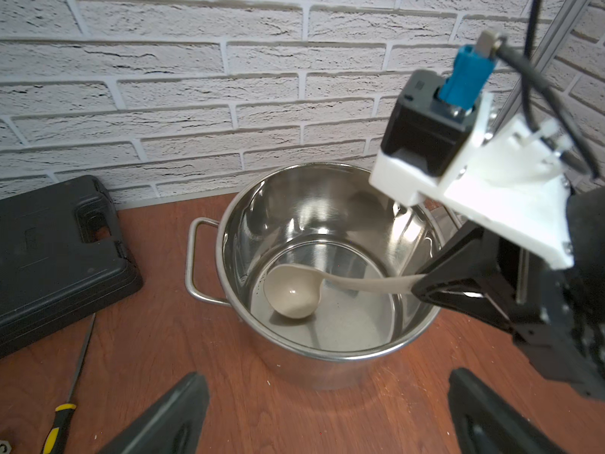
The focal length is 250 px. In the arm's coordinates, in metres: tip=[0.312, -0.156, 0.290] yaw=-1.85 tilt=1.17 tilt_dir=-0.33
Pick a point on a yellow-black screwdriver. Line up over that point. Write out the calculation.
Yellow-black screwdriver: pixel (60, 425)
Where the gripper would land: (299, 436)
Gap right in the picture ≈ -0.273 m
Gap up in the picture ≈ 0.007 m
Picture right, in the arm's axes = (cos(yaw), sin(yaw)) = (cos(-1.85), sin(-1.85)) = (-0.276, -0.961)
Picture up, in the arm's axes = (-sin(yaw), cos(yaw)) = (0.961, -0.276)
Move = gap right × picture right + gap up × picture up = -0.273 × (-0.276, -0.961) + 0.007 × (0.961, -0.276) = (0.082, 0.260) m
Target = tip + move = (0.312, -0.156) + (0.082, 0.260) = (0.394, 0.104) m
Distance to move = √(0.082² + 0.260²) = 0.273 m
Lined up already (within 0.02 m)? 0.273 ≥ 0.02, so no
